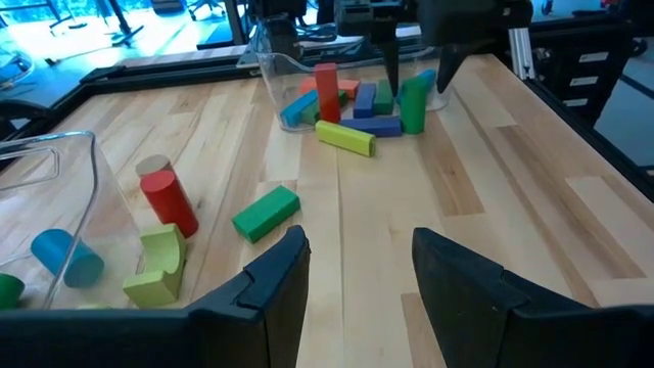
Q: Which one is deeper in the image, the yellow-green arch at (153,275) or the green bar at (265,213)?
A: the green bar
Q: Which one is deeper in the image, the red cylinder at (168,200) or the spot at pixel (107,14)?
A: the spot at pixel (107,14)
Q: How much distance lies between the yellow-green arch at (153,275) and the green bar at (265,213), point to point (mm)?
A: roughly 103 mm
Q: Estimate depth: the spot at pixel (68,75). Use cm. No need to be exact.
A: roughly 316 cm
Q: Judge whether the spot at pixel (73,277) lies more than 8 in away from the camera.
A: yes
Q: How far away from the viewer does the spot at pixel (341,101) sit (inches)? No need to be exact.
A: roughly 18 in
